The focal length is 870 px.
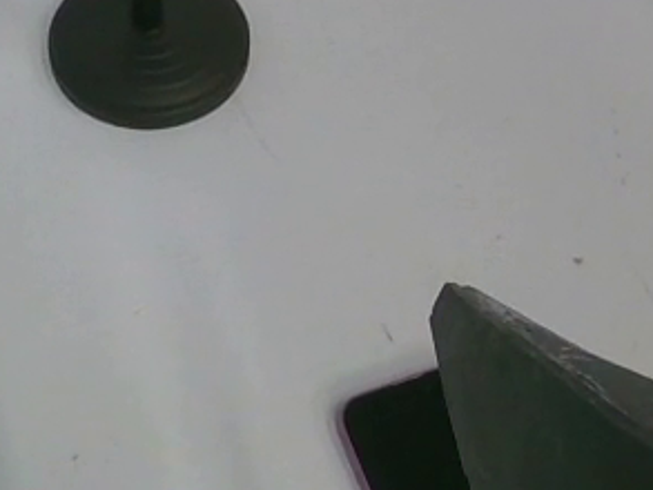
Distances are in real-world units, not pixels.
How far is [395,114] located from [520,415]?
1.208ft

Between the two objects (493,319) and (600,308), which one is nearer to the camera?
(493,319)

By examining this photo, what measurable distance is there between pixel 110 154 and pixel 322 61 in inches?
5.16

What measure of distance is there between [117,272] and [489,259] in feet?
0.59

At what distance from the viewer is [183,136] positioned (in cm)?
45.0

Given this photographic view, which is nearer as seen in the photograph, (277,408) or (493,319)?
(493,319)

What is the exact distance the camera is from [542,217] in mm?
457

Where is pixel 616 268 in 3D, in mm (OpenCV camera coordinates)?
(138, 10, 449)

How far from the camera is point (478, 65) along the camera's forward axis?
0.50 meters

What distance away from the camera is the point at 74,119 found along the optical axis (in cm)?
44.6

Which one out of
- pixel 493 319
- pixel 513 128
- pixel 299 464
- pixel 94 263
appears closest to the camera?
pixel 493 319

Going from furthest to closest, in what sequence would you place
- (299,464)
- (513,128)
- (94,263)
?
1. (513,128)
2. (94,263)
3. (299,464)

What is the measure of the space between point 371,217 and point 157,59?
140 millimetres

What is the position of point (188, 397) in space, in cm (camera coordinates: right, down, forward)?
(-6.2, 6.8, 38.7)

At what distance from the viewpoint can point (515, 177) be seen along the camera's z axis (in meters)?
0.47

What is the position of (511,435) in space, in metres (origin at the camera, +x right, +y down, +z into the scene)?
(0.024, 0.025, 0.122)

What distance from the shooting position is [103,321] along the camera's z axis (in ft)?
1.30

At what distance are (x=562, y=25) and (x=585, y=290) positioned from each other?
16.9 cm

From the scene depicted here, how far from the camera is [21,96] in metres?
0.45

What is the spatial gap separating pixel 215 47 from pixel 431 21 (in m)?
0.13

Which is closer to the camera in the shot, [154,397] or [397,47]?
[154,397]

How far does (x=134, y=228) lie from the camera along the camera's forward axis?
42.2 centimetres

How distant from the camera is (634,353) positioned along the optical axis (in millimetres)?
429
